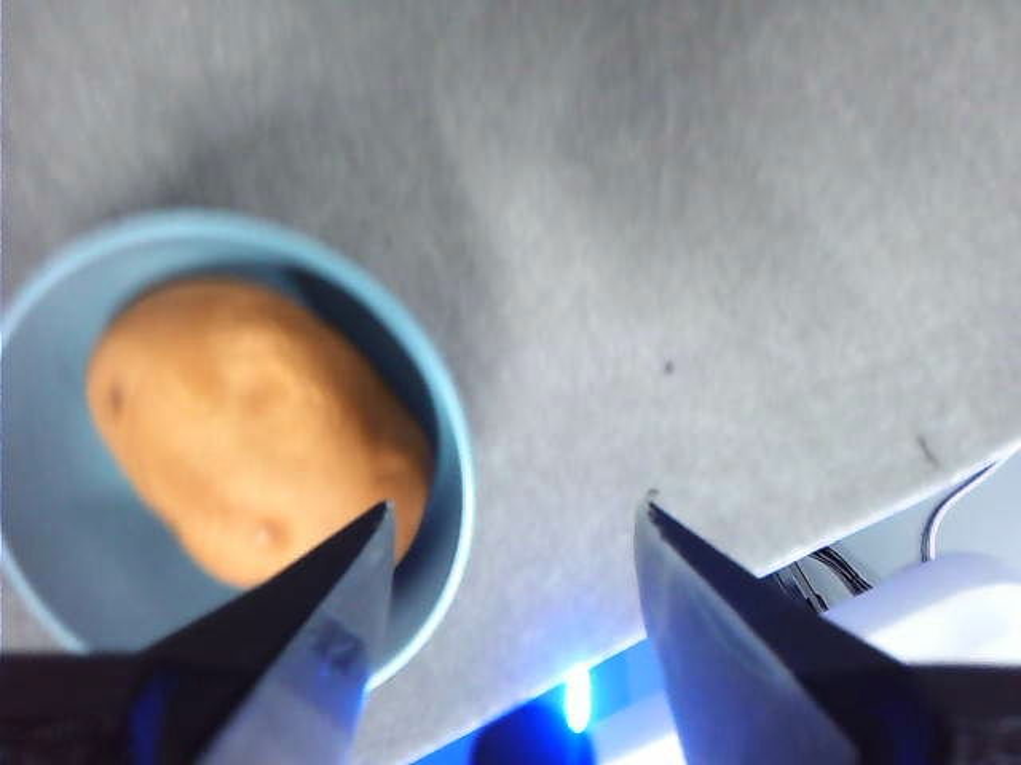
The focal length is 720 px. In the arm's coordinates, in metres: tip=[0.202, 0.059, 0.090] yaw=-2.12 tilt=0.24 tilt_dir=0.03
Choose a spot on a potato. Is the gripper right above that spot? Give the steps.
Potato: pixel (248, 421)
Where the gripper would land: (560, 413)
Error right in the image ≈ -0.069 m
Error up in the image ≈ 0.008 m
Image right, in the arm's axes = (cos(yaw), sin(yaw)) = (cos(-2.12), sin(-2.12)) = (-0.522, -0.853)
Image up, in the arm's axes = (-sin(yaw), cos(yaw)) = (0.853, -0.522)
Move = error right × image right + error up × image up = -0.069 × (-0.522, -0.853) + 0.008 × (0.853, -0.522) = (0.043, 0.055) m
New position = tip + move = (0.202, 0.059) + (0.043, 0.055) = (0.245, 0.114) m
Distance to move = √(0.043² + 0.055²) = 0.070 m
Lined up (within 0.02 m)? 0.070 ≥ 0.02, so no
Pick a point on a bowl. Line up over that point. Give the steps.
Bowl: pixel (55, 462)
Where the gripper would land: (560, 413)
Error right in the image ≈ -0.132 m
Error up in the image ≈ -0.009 m
Image right, in the arm's axes = (cos(yaw), sin(yaw)) = (cos(-2.12), sin(-2.12)) = (-0.522, -0.853)
Image up, in the arm's axes = (-sin(yaw), cos(yaw)) = (0.853, -0.522)
Move = error right × image right + error up × image up = -0.132 × (-0.522, -0.853) + (-0.009) × (0.853, -0.522) = (0.061, 0.117) m
New position = tip + move = (0.202, 0.059) + (0.061, 0.117) = (0.263, 0.176) m
Distance to move = √(0.061² + 0.117²) = 0.132 m
Lined up before the move (within 0.02 m)? 0.132 ≥ 0.02, so no
